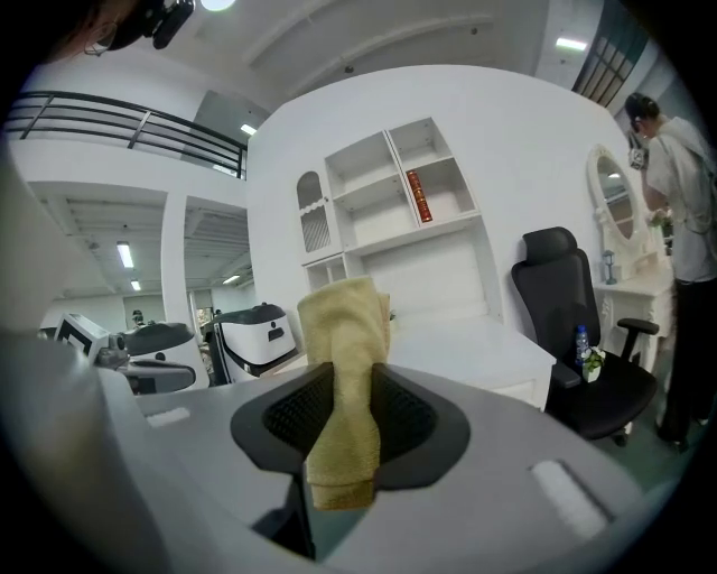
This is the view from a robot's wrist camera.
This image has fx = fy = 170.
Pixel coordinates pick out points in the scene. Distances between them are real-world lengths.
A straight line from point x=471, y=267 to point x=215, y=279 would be 599 centimetres long.
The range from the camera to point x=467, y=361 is 47 centimetres.
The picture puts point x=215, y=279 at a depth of 425 centimetres.
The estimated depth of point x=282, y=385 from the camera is 7 centimetres.
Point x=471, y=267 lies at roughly 87 centimetres from the camera.
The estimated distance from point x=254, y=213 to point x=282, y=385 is 216 centimetres.
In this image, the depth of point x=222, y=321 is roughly 103 centimetres.
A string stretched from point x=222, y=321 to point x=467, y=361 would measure 146 centimetres.
